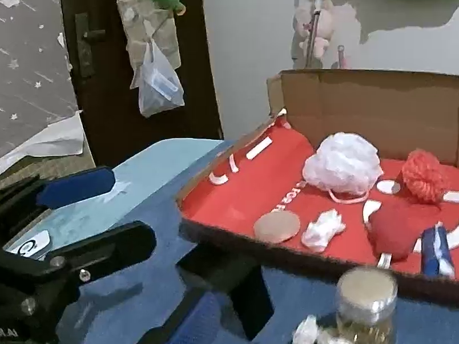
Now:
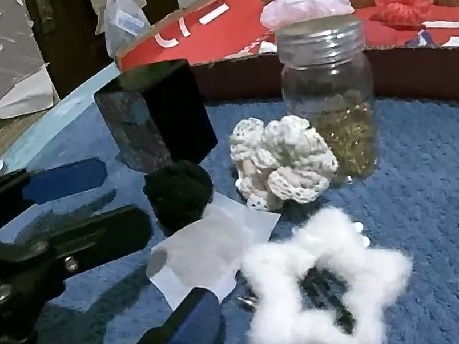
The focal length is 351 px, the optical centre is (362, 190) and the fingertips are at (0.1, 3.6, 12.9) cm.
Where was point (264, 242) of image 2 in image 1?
out of view
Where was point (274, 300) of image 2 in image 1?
out of view
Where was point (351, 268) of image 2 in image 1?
out of view
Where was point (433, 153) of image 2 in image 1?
out of view
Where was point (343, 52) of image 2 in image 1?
[382, 315]
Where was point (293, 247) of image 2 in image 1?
out of view
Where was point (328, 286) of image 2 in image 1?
out of view
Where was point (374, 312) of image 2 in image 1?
out of view
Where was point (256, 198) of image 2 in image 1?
out of view
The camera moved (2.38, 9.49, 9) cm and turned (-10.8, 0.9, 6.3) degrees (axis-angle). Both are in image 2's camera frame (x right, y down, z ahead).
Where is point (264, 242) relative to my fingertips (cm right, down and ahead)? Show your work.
Match in image 1: out of view, so can't triangulate
Estimated depth ≈ 13.8 cm
Right of the camera ≈ -4.0 cm
Down from the camera ≈ 2.1 cm
Offset = (right, down, depth) - fingertips = (-4.0, 2.1, 13.8) - (0.1, 3.6, 12.9) = (-4.1, -1.5, 0.9) cm
Between the fingers? maybe
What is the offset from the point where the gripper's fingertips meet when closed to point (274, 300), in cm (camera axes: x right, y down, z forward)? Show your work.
Match in image 1: out of view, so can't triangulate
Estimated depth ≈ 11.3 cm
Right of the camera ≈ -3.0 cm
Down from the camera ≈ 3.8 cm
Offset = (right, down, depth) - fingertips = (-3.0, 3.8, 11.3) - (0.1, 3.6, 12.9) = (-3.1, 0.2, -1.6) cm
Between the fingers? maybe
